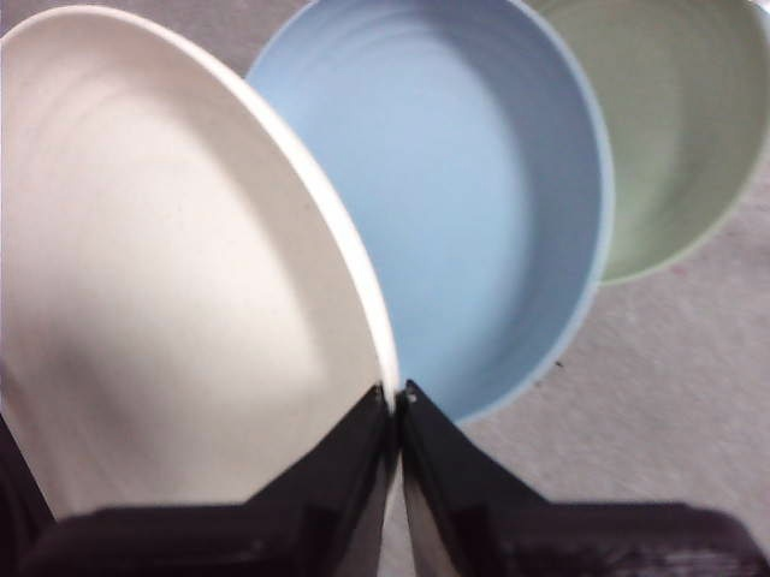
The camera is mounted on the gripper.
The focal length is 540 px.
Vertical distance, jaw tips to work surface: 16.9cm.
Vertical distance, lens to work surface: 29.0cm.
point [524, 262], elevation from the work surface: 12.6cm.
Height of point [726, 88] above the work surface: 15.6cm.
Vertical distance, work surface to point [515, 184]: 14.1cm.
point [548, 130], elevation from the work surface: 16.6cm.
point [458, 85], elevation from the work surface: 15.1cm.
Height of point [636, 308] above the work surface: 0.0cm.
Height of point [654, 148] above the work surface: 11.2cm.
